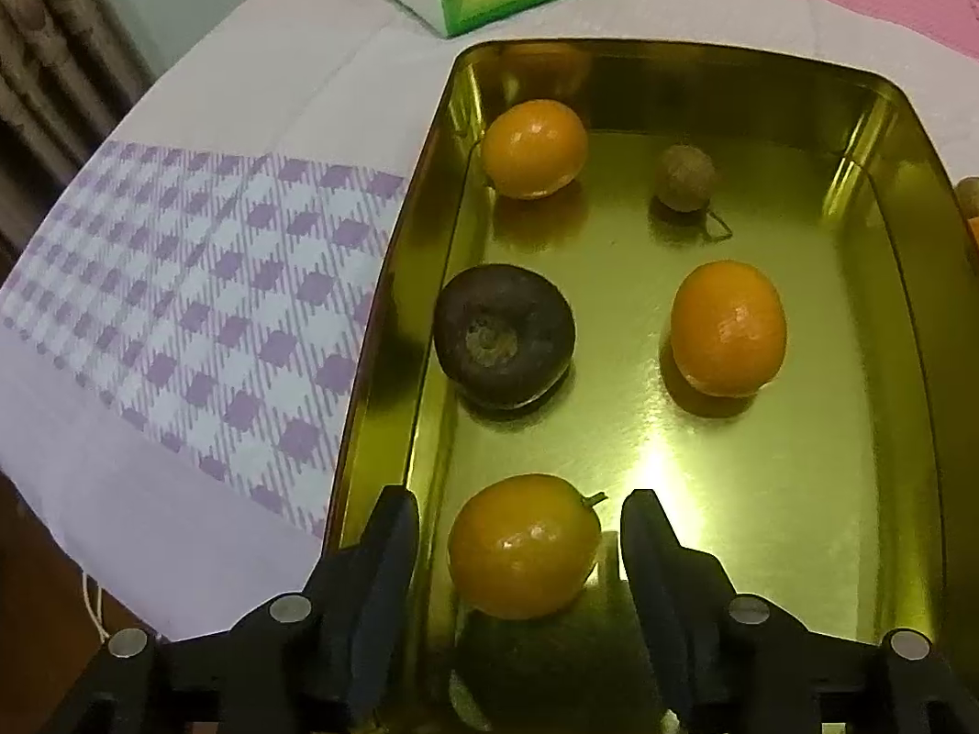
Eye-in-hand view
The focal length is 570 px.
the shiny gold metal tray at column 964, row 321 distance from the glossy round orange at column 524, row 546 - 14.9 centimetres
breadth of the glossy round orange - 3.7 centimetres
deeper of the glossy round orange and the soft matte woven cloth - the soft matte woven cloth
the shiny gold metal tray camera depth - 13.6 centimetres
